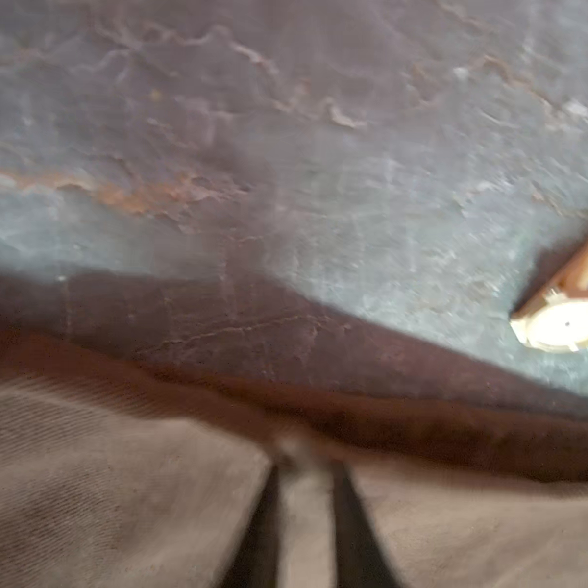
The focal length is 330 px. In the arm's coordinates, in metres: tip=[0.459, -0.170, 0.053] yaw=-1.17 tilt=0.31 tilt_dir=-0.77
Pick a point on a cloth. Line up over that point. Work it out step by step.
Cloth: pixel (38, 462)
Spot straight below the gripper: (276, 394)
Error right in the image ≈ -0.080 m
Error up in the image ≈ -0.007 m
Image right, in the arm's axes = (cos(yaw), sin(yaw)) = (cos(-1.17), sin(-1.17)) = (0.390, -0.921)
Image up, in the arm's axes = (-sin(yaw), cos(yaw)) = (0.921, 0.390)
Move = error right * image right + error up * image up = -0.080 * (0.390, -0.921) + (-0.007) * (0.921, 0.390) = (-0.038, 0.071) m
Target = tip + move = (0.459, -0.170) + (-0.038, 0.071) = (0.421, -0.099) m
Distance to move = sqrt((-0.038)^2 + 0.071^2) = 0.081 m
Lined up to begin with (within 0.02 m)? 0.081 >= 0.02, so no
